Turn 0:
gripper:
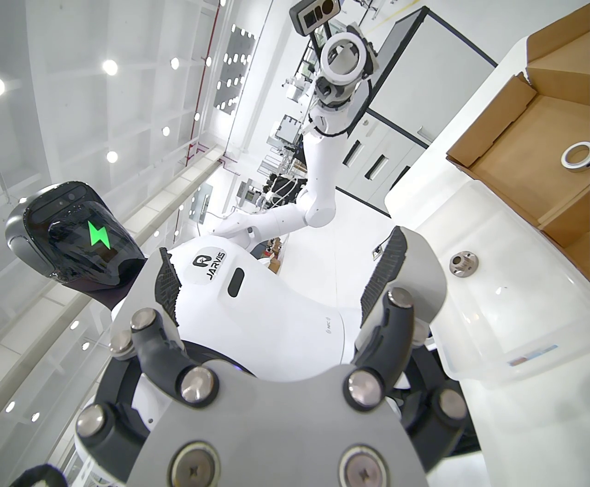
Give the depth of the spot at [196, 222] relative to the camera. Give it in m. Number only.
6.09
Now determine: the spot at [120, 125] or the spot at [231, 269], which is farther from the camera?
spot at [120, 125]
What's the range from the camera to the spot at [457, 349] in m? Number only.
0.38
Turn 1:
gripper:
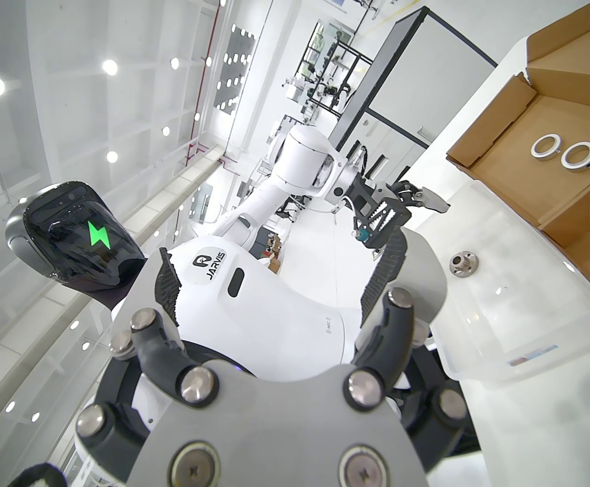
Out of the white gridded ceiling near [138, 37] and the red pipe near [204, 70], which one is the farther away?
red pipe
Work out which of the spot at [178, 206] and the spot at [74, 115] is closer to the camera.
spot at [74, 115]
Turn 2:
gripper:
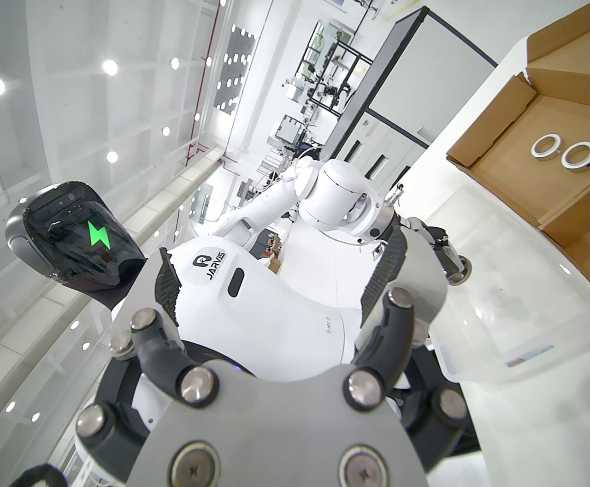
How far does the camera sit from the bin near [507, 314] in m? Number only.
0.33
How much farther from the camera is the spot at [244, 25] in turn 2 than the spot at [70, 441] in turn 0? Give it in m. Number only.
0.97
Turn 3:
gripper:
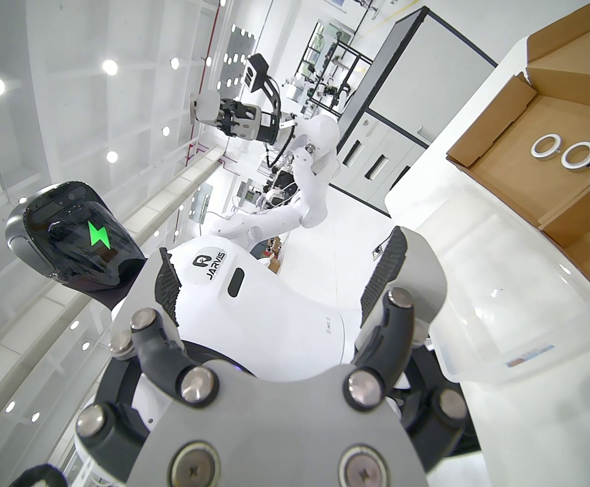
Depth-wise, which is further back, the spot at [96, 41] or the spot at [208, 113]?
spot at [96, 41]
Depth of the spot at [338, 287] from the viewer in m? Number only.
3.19
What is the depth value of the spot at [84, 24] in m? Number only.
2.67
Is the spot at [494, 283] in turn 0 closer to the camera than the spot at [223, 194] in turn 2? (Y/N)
Y
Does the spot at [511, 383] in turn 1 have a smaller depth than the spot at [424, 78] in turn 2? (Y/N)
Y
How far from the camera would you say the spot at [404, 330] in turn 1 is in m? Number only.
0.07
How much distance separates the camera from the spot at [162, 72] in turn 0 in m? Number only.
4.16
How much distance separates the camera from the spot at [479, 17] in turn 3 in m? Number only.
2.03
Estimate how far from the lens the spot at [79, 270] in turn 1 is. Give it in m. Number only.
0.41
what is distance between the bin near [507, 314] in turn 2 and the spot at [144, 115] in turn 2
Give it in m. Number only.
5.56
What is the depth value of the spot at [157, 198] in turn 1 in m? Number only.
5.01
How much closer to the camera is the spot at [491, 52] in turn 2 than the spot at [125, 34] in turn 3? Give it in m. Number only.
1.45
